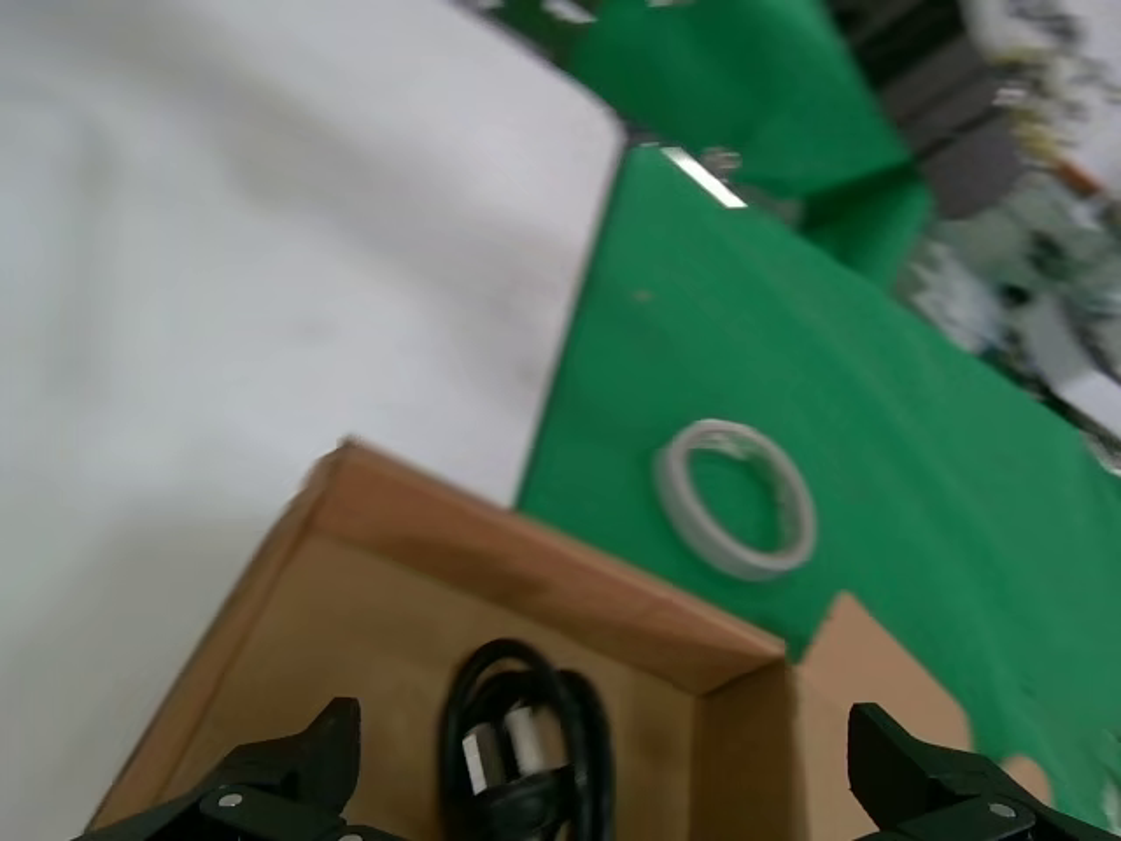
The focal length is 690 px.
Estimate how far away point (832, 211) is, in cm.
132.1
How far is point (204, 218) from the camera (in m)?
0.299
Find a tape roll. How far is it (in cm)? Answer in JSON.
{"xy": [754, 565], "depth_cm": 33.6}
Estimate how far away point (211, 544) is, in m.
0.227
